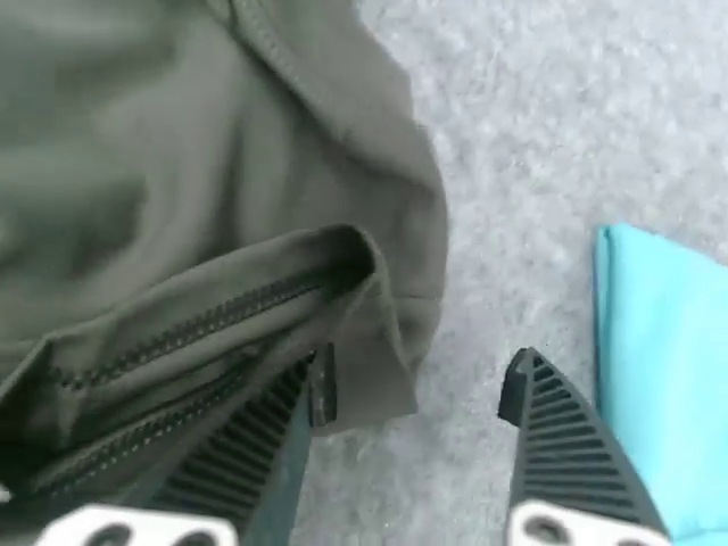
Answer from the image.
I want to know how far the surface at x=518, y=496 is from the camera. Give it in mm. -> 82 mm
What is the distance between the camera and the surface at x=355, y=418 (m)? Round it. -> 0.15 m
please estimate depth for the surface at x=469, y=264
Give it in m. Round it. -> 0.19 m
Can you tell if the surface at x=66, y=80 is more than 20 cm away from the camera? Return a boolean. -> False
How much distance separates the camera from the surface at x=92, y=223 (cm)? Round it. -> 13 cm
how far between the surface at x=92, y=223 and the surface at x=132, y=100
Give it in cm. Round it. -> 3 cm
